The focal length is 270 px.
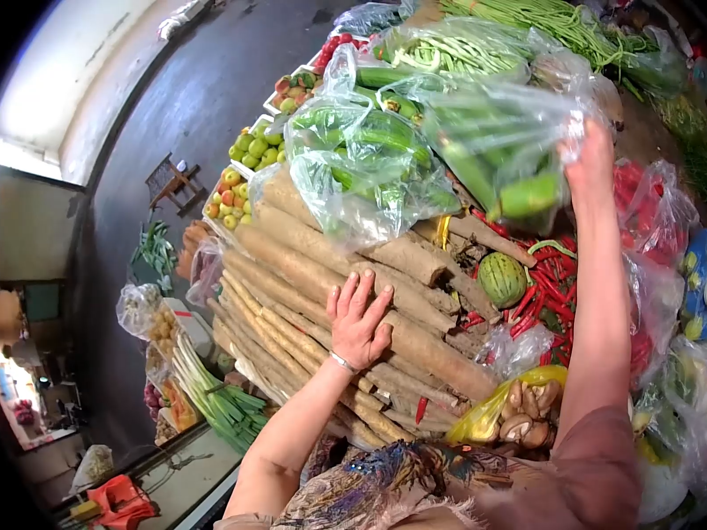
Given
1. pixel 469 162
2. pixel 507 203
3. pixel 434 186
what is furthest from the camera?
pixel 434 186

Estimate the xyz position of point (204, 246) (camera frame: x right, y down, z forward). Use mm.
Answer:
(-642, -79, 1039)

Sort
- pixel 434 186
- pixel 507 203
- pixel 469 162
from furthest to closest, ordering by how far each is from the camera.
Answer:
pixel 434 186 → pixel 469 162 → pixel 507 203

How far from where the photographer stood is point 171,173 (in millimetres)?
1308

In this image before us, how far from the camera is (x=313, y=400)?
0.359 m

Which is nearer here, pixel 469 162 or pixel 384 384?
pixel 469 162

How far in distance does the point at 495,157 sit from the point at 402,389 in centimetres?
40.3

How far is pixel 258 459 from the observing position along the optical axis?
268mm

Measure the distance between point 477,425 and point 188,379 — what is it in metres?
1.293

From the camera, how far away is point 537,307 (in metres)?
0.396

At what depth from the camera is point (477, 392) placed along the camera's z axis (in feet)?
1.175

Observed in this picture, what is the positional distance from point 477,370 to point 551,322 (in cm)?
17.4

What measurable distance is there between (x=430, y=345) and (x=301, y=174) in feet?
0.998

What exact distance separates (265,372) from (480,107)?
2.155 feet

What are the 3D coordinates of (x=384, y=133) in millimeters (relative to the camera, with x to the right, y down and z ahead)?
(47, -218, 409)

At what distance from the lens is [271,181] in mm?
487

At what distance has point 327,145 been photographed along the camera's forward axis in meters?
0.411

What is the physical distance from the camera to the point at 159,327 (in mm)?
1328

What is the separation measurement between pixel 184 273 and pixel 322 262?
3.474ft

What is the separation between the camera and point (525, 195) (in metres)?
0.306

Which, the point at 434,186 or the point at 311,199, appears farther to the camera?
the point at 434,186

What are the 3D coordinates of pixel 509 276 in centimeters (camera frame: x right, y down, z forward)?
(24.7, 1.8, 38.1)
